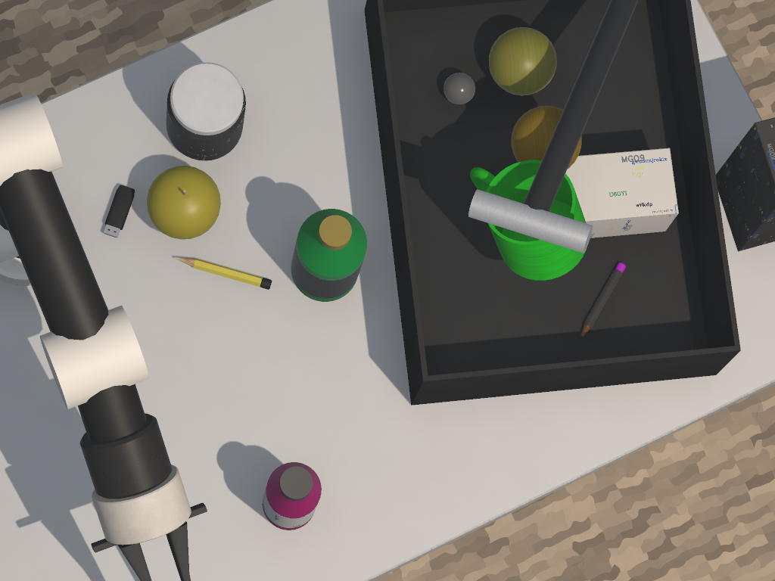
How much extra depth does the spot at pixel (764, 107) have over the pen at (602, 298), in meters?
Answer: Roughly 0.89 m.
Depth of the spot at pixel (7, 150) from the viewer, in meters?
Answer: 2.55 m from the camera.
Find the depth of the hammer at (561, 148). [meters]
Answer: I'd estimate 2.73 m.
how far is it the pen at (602, 298) to the hammer at (561, 148)
[meters]
Answer: Close to 0.21 m.
The ball at (459, 88) is how far from the camera, in meters?
Answer: I'd estimate 2.89 m.
I'm wondering how far the ball at (459, 88) is from the spot at pixel (390, 483). [meters]
Answer: I'd say 0.39 m.
Quick one: depth of the spot at pixel (343, 132), in meters?
Answer: Around 2.91 m.
How long would a straight line from the spot at pixel (343, 132) to the spot at pixel (483, 238) be, in meters?
Answer: I get 0.17 m.
